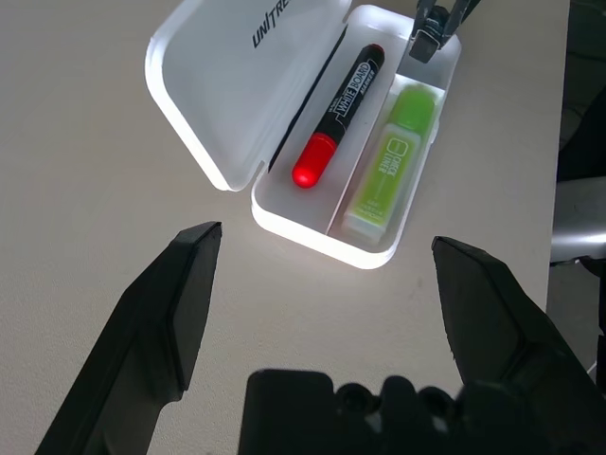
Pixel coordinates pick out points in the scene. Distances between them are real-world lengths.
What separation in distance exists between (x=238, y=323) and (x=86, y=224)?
0.106 meters

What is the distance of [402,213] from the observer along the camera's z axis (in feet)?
0.696

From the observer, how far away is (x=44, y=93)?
0.835ft

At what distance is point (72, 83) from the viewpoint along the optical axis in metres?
0.260

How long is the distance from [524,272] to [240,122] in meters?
0.174

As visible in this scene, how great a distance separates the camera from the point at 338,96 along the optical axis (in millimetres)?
239

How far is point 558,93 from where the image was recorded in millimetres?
270

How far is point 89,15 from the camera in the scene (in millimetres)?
294

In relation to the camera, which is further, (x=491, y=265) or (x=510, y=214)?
(x=510, y=214)

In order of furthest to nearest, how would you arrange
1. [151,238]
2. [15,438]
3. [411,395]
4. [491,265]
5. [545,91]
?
[545,91]
[151,238]
[15,438]
[491,265]
[411,395]

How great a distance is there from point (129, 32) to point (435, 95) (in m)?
0.235

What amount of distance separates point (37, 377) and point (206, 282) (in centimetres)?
13.3

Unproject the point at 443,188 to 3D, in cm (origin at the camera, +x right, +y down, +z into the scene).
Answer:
(8.7, -2.5, 23.0)

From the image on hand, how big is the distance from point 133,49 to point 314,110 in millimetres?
149

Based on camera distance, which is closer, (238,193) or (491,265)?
(491,265)

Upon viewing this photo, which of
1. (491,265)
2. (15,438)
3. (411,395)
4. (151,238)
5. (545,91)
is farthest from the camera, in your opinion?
(545,91)

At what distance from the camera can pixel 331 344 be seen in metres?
0.184

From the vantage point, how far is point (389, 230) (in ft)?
0.688

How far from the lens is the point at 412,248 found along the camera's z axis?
21.0cm

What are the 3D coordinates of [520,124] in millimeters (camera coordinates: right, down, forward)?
(151, -72, 255)

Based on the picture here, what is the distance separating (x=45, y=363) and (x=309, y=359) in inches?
4.93

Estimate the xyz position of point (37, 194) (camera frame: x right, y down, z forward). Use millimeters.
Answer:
(-156, -20, 218)

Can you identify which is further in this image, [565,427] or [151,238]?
[151,238]
